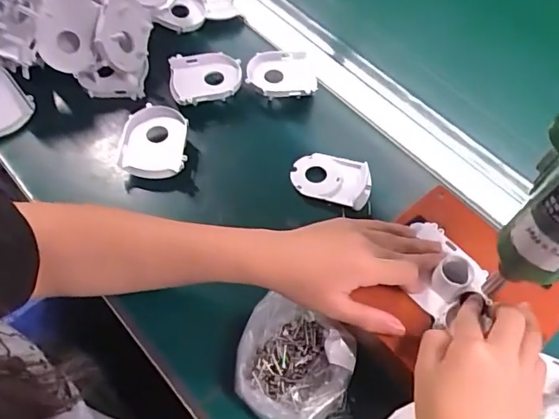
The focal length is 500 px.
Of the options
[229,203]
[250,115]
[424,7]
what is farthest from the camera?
[424,7]

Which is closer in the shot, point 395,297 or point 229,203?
point 395,297

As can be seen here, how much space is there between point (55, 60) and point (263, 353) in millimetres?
372

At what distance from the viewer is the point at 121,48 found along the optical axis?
1.759 ft

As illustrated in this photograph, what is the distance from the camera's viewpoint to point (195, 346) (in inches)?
17.10

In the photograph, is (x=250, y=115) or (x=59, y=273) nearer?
(x=59, y=273)

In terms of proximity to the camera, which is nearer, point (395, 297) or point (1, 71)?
point (395, 297)

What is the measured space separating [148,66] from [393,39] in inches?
24.53

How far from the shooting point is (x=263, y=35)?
0.642 m

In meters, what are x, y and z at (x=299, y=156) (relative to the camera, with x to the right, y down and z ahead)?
(0.022, -0.058, 0.546)

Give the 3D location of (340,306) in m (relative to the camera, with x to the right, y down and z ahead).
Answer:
(0.046, 0.072, 0.373)

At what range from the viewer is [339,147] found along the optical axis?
0.561 meters

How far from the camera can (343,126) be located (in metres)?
0.583

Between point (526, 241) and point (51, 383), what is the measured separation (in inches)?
11.94

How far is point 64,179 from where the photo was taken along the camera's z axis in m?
0.536

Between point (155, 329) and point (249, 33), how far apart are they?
15.67 inches

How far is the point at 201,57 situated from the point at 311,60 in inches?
5.21

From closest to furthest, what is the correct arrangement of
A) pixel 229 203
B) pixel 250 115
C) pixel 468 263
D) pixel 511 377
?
pixel 511 377
pixel 468 263
pixel 229 203
pixel 250 115

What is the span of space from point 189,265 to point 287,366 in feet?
0.408

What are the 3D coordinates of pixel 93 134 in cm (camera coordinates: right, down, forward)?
(-20.5, -8.2, 54.7)

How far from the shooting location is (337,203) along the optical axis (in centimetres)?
51.6

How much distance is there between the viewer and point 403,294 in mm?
397

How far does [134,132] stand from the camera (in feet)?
1.730
